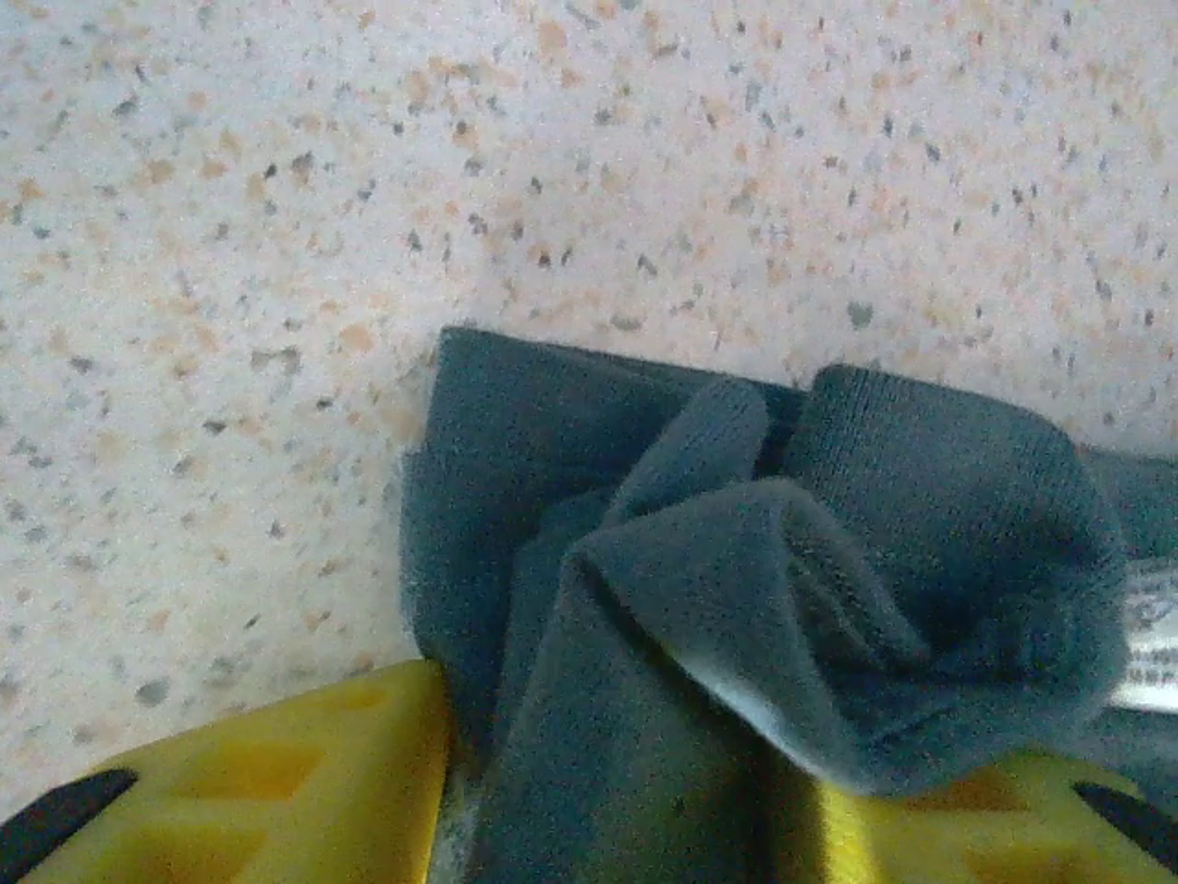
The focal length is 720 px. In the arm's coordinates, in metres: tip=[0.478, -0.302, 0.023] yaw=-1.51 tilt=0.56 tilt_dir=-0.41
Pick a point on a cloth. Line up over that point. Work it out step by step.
Cloth: at (681, 575)
Spot straight below the gripper: (598, 704)
Offset right in the image: about 0.001 m
Offset up in the image: about 0.021 m
Image right, in the arm's axes = (cos(yaw), sin(yaw)) = (cos(-1.51), sin(-1.51)) = (0.061, -0.998)
Image up, in the arm's axes = (-sin(yaw), cos(yaw)) = (0.998, 0.061)
Move = offset right * image right + offset up * image up = 0.001 * (0.061, -0.998) + 0.021 * (0.998, 0.061) = (0.021, 0.000) m
Goal = tip + move = (0.478, -0.302) + (0.021, 0.000) = (0.499, -0.302) m
Distance to move = sqrt(0.021^2 + 0.000^2) = 0.021 m
Already lined up (within 0.02 m)? 0.021 >= 0.02, so no
